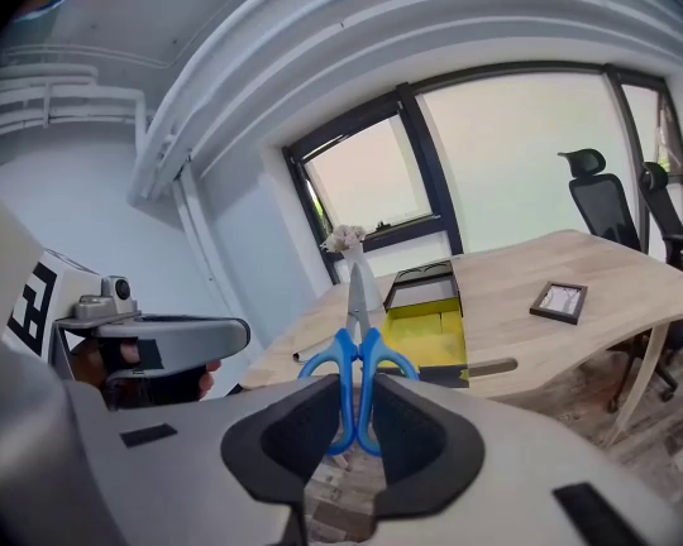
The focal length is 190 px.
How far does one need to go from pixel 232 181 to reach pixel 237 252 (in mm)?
554

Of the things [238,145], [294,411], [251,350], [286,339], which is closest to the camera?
[294,411]

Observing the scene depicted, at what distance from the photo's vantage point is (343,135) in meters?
1.152

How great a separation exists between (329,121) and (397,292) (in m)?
1.270

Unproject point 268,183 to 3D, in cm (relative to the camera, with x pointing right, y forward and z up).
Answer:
(-47.9, 116.3, 58.3)

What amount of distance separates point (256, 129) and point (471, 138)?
1382 millimetres

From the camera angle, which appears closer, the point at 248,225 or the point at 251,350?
the point at 248,225

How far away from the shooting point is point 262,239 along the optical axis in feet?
4.352

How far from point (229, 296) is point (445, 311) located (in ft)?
4.895

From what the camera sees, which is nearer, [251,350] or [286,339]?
[286,339]

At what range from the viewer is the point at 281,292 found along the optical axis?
1408mm

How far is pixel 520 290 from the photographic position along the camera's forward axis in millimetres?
406

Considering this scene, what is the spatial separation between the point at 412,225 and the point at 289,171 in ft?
3.247

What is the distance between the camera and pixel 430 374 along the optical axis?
0.870 ft

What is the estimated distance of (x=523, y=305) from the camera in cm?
35.1

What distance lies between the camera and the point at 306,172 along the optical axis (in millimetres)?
1390

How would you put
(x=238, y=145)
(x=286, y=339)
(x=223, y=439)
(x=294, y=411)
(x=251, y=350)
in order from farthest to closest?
(x=251, y=350) → (x=238, y=145) → (x=286, y=339) → (x=294, y=411) → (x=223, y=439)

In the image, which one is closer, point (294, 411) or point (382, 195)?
point (294, 411)

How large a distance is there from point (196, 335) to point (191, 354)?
13 millimetres

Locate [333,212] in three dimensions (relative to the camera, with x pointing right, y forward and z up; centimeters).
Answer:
(-6.9, 151.0, 48.5)

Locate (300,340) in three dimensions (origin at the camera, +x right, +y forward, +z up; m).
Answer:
(-0.128, 0.561, -0.206)

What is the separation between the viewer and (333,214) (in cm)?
151.3

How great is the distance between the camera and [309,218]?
1.414 meters
